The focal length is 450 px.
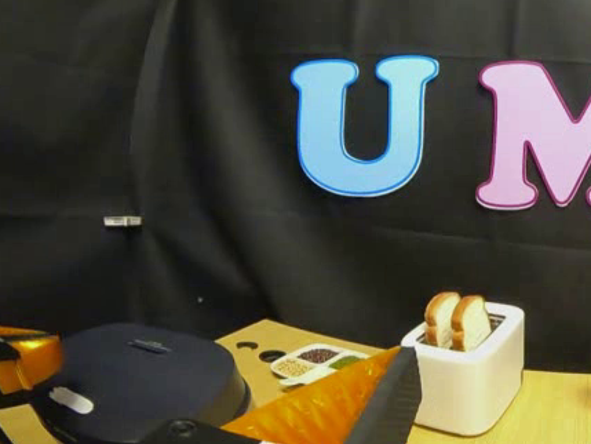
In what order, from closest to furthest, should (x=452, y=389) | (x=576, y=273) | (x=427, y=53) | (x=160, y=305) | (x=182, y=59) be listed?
(x=452, y=389)
(x=576, y=273)
(x=427, y=53)
(x=182, y=59)
(x=160, y=305)

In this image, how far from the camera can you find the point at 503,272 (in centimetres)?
76.5

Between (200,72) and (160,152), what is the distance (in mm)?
226

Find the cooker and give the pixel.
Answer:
(141, 375)

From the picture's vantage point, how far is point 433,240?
830mm

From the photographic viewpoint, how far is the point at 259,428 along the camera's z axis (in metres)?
0.105

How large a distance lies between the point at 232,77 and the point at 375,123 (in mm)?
370

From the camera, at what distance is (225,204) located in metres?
1.001

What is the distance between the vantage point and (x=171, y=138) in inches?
40.61

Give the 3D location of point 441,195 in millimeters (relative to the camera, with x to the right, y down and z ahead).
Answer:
(277, -57, 807)

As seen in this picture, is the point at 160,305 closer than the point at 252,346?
No

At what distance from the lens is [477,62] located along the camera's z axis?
734 millimetres

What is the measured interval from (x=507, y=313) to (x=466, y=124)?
402mm

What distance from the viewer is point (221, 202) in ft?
3.301

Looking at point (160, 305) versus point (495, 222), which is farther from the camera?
point (160, 305)

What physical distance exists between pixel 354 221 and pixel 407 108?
0.279 m

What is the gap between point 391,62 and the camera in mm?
819

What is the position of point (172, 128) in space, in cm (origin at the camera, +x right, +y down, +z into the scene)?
(-31.2, -22.4, 102.7)
